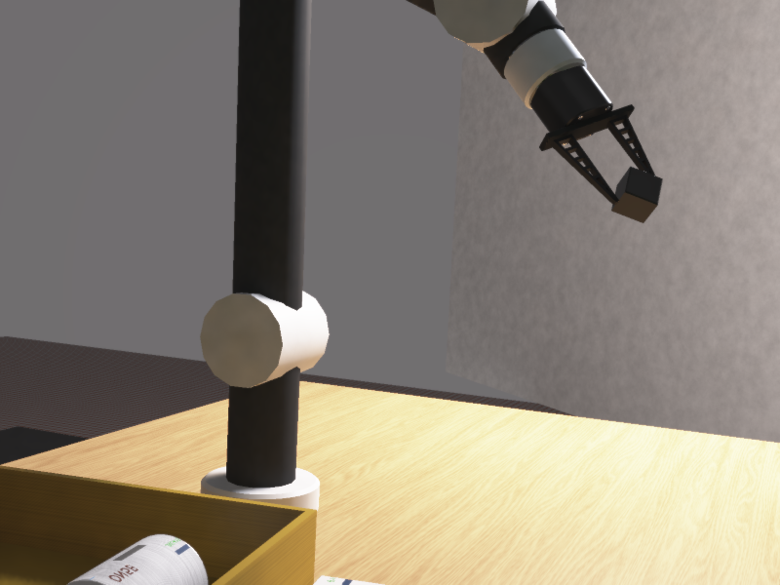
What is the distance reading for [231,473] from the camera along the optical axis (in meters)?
1.052

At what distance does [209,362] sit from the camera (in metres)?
1.030

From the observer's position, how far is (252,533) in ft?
2.808

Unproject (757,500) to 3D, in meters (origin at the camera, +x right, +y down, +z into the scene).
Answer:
(0.455, 0.258, 1.209)

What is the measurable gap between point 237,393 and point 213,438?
14.77 inches

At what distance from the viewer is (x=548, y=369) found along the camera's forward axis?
5042mm

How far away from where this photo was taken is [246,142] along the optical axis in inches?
40.00

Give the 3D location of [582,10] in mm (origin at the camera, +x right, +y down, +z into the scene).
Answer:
(949, -1391, 4805)

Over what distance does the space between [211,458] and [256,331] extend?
341 millimetres

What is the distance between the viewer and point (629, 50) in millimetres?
4496

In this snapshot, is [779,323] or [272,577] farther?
[779,323]

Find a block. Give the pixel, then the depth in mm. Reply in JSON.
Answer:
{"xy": [638, 194], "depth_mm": 883}

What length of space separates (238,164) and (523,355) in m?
4.333

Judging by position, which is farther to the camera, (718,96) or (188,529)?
(718,96)

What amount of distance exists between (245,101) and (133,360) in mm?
5063

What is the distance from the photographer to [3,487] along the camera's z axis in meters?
0.925

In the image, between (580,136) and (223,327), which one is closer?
(580,136)

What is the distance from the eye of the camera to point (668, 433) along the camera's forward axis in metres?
1.570
